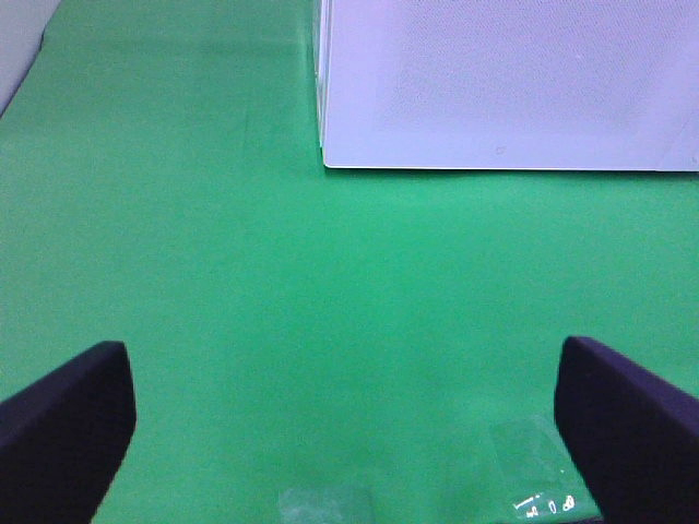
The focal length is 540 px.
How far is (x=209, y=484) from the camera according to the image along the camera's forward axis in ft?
1.131

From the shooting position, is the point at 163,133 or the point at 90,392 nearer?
the point at 90,392

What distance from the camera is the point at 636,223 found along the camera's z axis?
50.8cm

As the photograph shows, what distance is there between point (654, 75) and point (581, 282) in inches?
7.39

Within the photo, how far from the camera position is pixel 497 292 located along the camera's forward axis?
0.451m

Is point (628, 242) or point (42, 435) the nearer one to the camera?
point (42, 435)

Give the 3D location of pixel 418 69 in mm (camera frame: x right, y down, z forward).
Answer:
(59, -140, 447)

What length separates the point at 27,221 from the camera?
0.486m

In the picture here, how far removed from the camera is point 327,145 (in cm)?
50.1

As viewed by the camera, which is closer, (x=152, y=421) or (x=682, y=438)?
(x=682, y=438)

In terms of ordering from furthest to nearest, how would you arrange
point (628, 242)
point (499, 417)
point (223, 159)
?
point (223, 159) > point (628, 242) > point (499, 417)

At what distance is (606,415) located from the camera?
0.102 metres

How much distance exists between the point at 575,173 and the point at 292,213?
0.291 meters

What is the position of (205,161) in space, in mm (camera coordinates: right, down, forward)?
(-144, -78, 547)

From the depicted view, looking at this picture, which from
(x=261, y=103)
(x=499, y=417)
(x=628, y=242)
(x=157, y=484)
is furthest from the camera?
(x=261, y=103)

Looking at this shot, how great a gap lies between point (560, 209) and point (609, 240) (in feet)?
0.170

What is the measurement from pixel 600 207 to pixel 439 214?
0.156 m

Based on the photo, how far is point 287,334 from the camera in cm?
41.8

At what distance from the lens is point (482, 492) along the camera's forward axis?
34.7 cm

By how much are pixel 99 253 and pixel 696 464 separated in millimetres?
467

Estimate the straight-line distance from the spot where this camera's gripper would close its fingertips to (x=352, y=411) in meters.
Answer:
0.273

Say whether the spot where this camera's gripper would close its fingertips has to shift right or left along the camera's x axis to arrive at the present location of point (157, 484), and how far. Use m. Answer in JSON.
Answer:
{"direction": "left", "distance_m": 0.120}

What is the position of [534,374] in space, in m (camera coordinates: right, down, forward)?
(0.139, 0.102, 0.403)

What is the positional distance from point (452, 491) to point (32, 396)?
12.31 inches

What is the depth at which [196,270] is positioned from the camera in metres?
0.457

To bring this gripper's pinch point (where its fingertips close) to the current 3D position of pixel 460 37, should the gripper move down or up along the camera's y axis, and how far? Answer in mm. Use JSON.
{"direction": "up", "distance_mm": 191}

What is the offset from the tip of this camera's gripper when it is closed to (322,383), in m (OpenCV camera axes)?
(-0.018, 0.074, 0.271)
